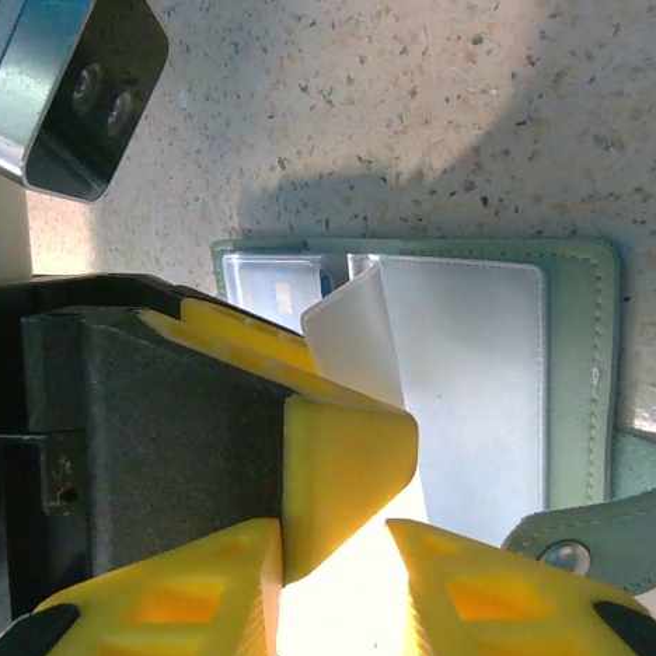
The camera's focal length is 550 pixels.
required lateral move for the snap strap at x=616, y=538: right
